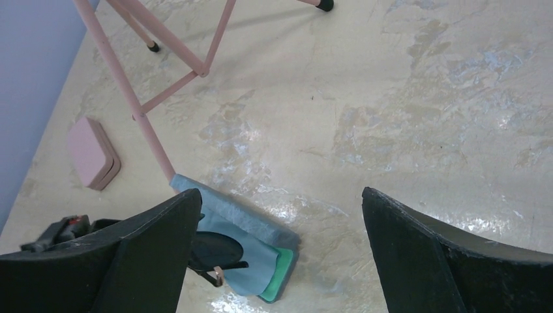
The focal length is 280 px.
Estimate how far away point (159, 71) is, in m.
0.560
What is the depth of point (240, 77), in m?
0.462
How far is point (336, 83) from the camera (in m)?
0.386
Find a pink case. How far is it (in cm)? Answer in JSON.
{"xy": [96, 162], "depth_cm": 49.7}
